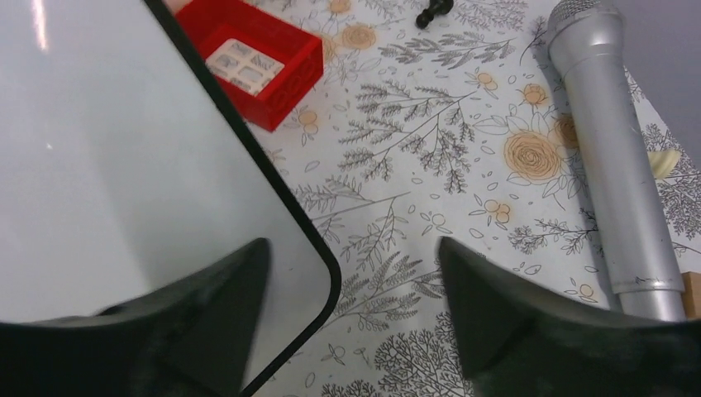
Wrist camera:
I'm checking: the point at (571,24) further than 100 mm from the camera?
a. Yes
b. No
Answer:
a
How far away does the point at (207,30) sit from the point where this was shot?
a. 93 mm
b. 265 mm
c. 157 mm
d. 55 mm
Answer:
b
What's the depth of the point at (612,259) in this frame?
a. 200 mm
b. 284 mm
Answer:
a
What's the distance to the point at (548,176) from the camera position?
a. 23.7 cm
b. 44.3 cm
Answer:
a
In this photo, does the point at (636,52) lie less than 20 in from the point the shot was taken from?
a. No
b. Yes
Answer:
b
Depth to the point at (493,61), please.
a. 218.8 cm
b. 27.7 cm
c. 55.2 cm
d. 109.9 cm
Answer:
b
